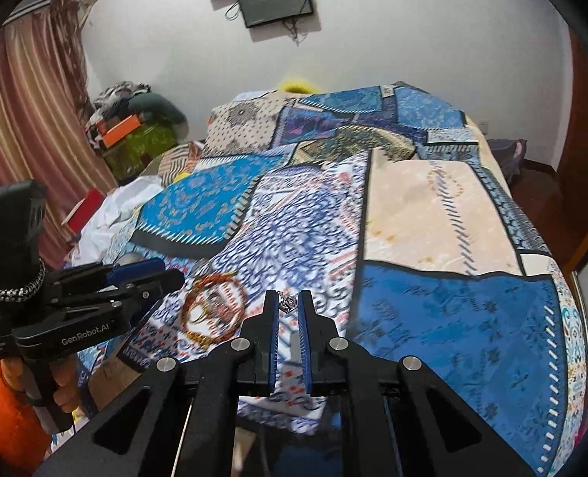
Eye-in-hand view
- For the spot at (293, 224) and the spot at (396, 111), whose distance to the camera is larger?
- The spot at (396, 111)
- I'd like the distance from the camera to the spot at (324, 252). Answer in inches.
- Approximately 7.7 inches
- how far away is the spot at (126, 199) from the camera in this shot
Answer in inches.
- Approximately 31.6 inches
